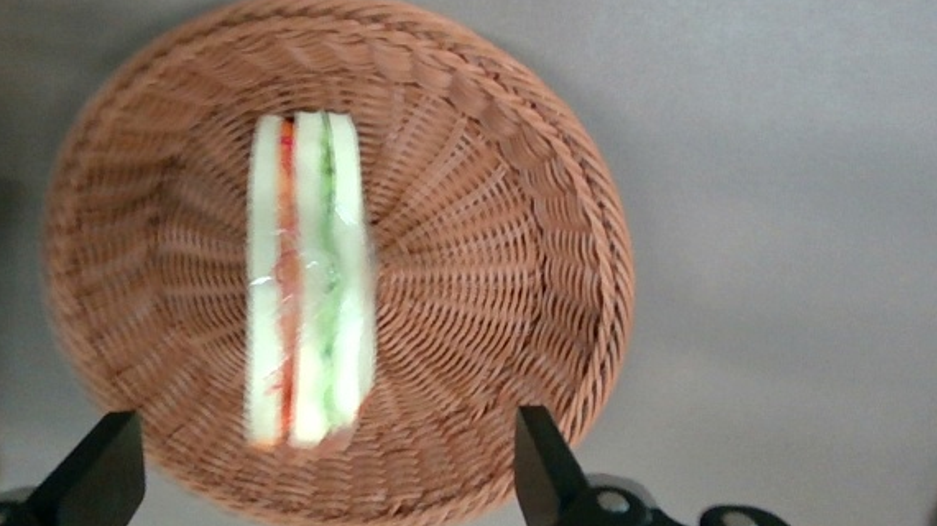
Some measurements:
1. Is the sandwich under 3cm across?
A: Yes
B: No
B
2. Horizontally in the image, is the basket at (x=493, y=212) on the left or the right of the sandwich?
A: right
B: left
A
